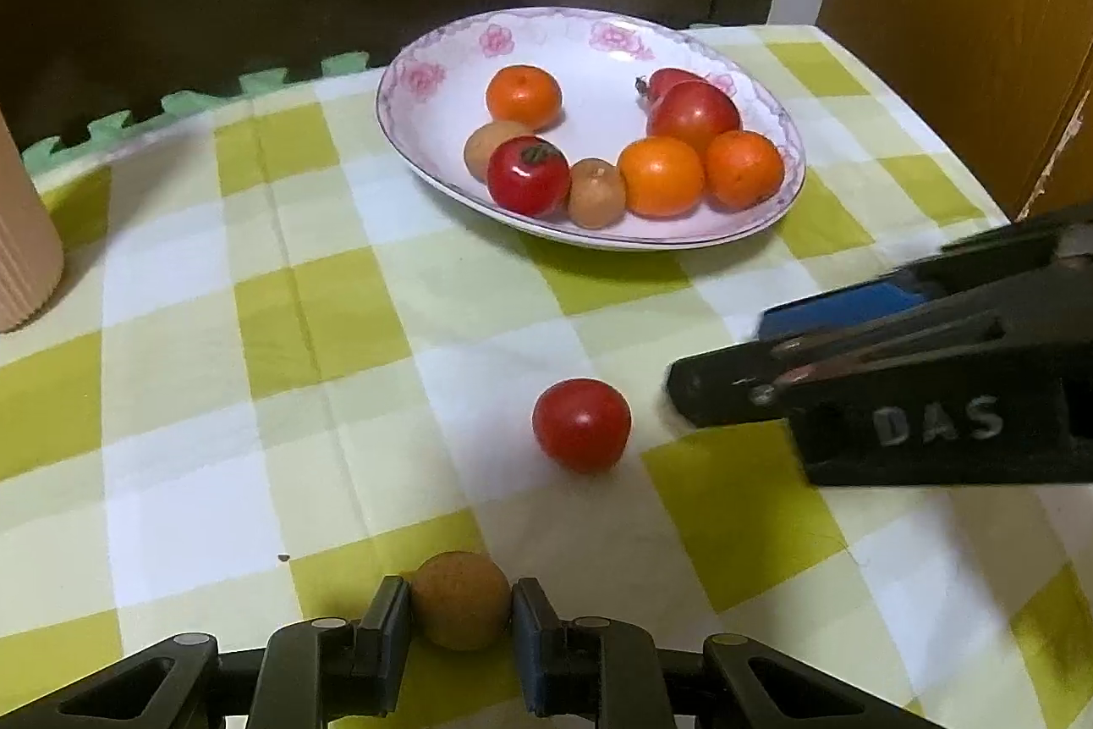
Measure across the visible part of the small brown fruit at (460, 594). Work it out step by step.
Real size ~ 2.4 cm
Opposite edges: (460, 551), (460, 650)
Size in the image = 650 - 551 = 99 px
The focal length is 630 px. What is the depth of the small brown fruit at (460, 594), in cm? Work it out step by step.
Depth = focal length * real size / size in the image = 630 * 2.4 / 99 = 15.3 cm
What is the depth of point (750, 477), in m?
0.191
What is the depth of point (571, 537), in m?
0.181
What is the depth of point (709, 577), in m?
0.176
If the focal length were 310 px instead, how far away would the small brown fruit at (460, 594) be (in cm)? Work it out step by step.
Depth = focal length * real size / size in the image = 310 * 2.4 / 99 = 7.5 cm
